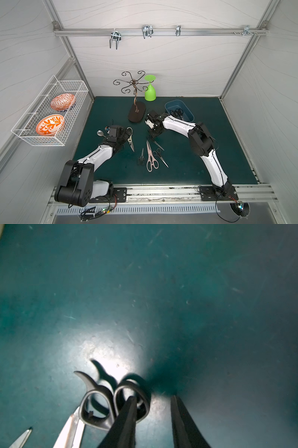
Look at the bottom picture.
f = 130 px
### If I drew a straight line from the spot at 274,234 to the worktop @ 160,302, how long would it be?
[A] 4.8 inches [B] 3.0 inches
[B] 3.0 inches

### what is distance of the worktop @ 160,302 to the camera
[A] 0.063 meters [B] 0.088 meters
[B] 0.088 meters

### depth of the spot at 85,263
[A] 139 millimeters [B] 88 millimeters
[B] 88 millimeters

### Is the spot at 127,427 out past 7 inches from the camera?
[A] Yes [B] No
[B] No

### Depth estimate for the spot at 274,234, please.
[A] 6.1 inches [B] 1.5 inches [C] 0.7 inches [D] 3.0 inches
[D] 3.0 inches

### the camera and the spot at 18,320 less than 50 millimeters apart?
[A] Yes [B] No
[B] No

